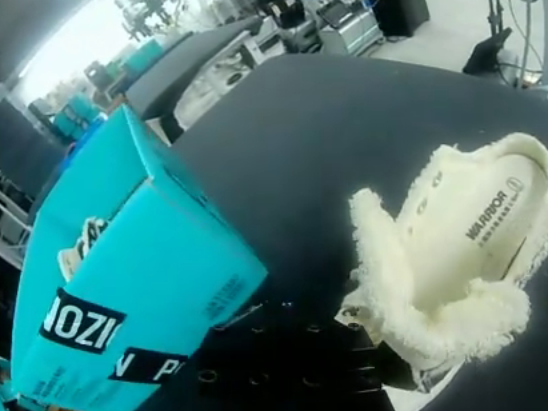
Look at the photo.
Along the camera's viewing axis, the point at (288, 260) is 27.5 cm out.
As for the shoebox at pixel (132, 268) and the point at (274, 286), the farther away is the point at (274, 286).
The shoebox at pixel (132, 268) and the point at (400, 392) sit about 21.3 cm from each other.
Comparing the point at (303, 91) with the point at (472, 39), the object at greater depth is the point at (472, 39).
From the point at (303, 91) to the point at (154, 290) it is 38.7 cm.
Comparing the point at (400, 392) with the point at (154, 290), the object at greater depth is the point at (154, 290).
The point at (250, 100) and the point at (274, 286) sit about 38.5 cm from each other.
